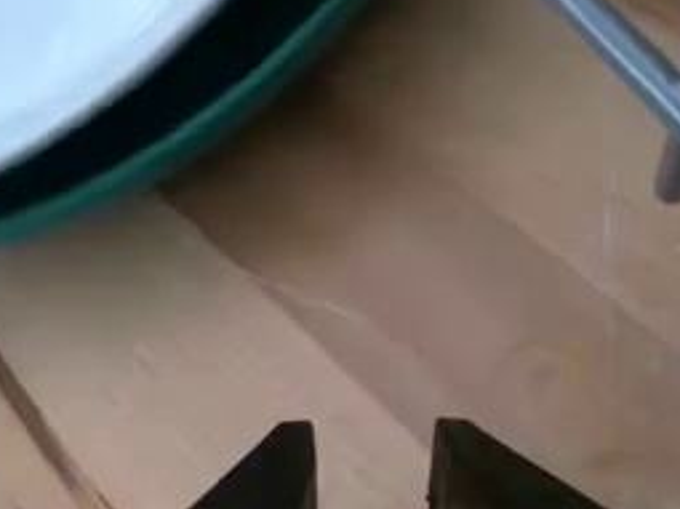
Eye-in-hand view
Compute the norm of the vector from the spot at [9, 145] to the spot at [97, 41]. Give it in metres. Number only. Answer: 0.05
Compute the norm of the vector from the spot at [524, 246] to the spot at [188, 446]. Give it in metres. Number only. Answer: 0.08
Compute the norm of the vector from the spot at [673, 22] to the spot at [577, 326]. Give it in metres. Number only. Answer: 0.07
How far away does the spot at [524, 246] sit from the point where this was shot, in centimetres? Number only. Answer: 17
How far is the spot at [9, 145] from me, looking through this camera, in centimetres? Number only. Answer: 17
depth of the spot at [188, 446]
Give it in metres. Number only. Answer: 0.17
